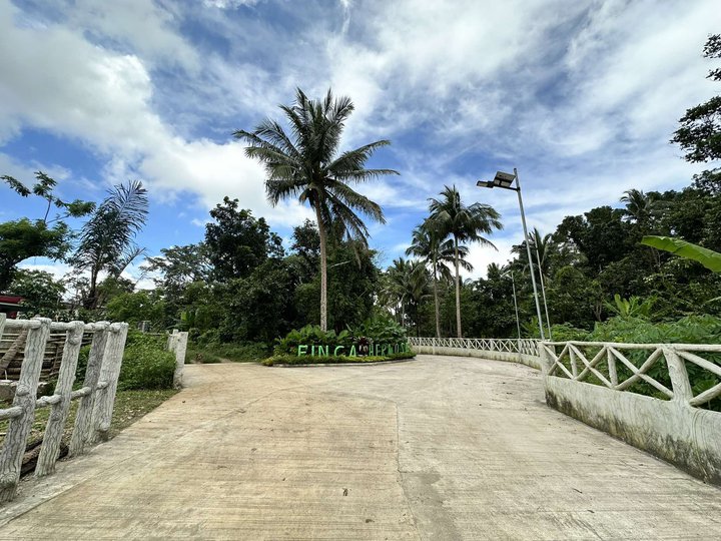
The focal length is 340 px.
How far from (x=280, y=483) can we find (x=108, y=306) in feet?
74.4

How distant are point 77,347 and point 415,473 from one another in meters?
3.48

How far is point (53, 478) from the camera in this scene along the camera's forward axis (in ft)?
9.75

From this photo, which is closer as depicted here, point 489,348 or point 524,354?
point 524,354

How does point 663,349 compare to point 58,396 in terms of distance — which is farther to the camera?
point 663,349

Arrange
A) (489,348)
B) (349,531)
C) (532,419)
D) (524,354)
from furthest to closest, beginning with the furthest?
1. (489,348)
2. (524,354)
3. (532,419)
4. (349,531)

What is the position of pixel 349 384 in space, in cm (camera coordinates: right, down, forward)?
(-26, 280, 842)

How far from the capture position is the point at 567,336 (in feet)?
36.7

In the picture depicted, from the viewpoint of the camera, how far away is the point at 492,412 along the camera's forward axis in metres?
5.80

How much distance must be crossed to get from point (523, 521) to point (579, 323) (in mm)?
25633

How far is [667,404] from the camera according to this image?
364cm

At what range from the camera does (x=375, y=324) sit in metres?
18.0

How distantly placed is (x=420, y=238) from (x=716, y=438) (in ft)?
89.6

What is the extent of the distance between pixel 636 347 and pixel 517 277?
28.1 meters

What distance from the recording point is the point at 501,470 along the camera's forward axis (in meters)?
3.36

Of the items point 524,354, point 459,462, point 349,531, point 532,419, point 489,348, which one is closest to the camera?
point 349,531

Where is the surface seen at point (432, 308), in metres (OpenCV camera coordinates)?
(7.77, 4.07, 37.03)

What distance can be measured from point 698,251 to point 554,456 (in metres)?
2.89

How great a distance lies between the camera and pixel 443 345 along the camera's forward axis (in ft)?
90.7

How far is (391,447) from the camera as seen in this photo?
3.95 metres

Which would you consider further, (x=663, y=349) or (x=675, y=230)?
(x=675, y=230)

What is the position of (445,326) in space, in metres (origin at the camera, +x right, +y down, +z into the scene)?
(9.12, 5.99, 36.78)

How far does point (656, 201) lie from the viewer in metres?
30.7
